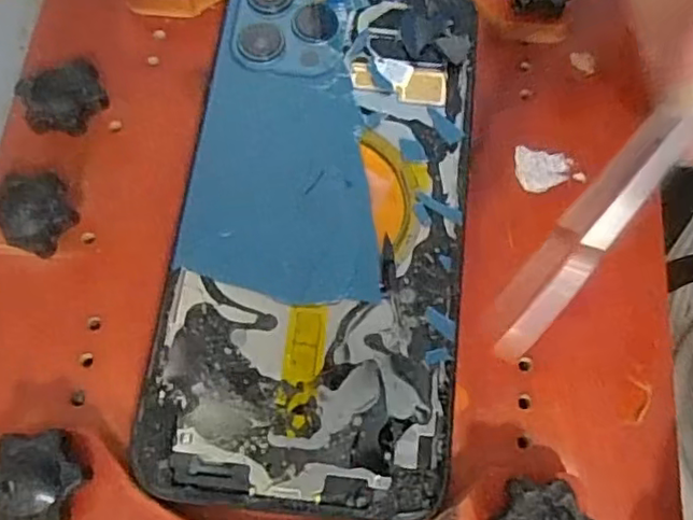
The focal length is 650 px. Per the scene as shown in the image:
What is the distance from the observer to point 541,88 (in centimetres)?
20.5

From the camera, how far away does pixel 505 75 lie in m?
0.206

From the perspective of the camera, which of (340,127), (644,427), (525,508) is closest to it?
(525,508)

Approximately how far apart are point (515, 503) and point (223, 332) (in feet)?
0.270

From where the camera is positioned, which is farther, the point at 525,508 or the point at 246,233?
the point at 246,233

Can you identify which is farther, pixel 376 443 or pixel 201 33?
pixel 201 33

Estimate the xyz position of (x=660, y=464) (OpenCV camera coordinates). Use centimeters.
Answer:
(8.1, 5.3, 16.7)

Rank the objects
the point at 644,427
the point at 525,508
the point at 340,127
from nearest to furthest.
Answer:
the point at 525,508, the point at 644,427, the point at 340,127

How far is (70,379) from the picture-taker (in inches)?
6.84

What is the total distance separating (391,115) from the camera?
192mm

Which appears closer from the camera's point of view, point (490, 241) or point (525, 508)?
point (525, 508)

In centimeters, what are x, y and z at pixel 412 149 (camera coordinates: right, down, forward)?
(1.9, -3.2, 18.8)

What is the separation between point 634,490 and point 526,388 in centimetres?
3.6

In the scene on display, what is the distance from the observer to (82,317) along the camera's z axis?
0.180 meters

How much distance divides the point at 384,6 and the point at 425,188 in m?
0.064

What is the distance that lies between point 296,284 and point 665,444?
105mm

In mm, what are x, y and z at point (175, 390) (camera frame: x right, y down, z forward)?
(-43, 33, 165)

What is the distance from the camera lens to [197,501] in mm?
156

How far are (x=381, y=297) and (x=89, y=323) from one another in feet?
0.262

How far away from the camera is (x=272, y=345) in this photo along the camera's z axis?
169mm

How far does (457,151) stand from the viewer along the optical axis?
0.188 metres

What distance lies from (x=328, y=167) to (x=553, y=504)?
104 mm

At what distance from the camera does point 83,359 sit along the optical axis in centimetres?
17.6
